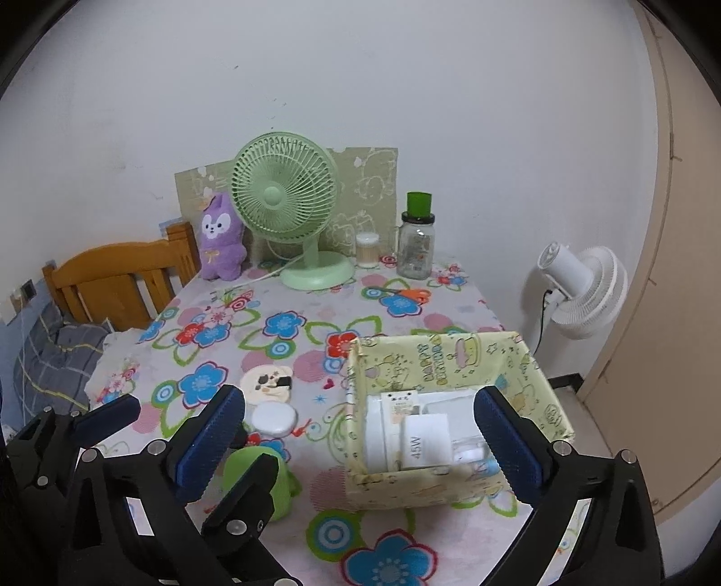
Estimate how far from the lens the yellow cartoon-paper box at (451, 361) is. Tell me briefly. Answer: Around 29.9 cm.
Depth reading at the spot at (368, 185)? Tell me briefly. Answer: Approximately 63.4 cm.
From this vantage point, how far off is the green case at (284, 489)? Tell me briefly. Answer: I'd say 23.1 cm.
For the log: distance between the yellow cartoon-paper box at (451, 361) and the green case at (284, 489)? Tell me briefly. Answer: I'd say 22.9 cm.
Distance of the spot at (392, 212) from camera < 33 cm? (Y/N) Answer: N
